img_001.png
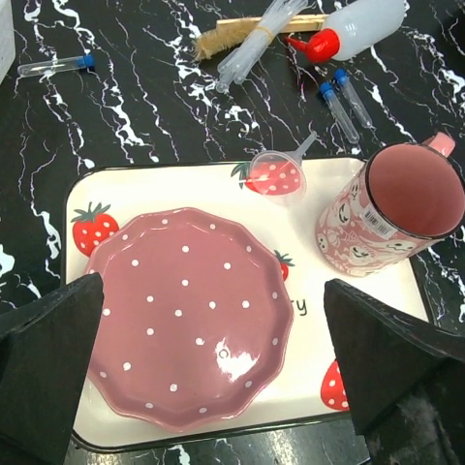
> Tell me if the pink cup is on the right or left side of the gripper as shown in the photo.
right
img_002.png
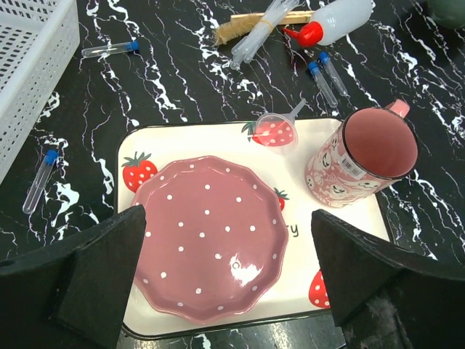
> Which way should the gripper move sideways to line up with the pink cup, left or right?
right
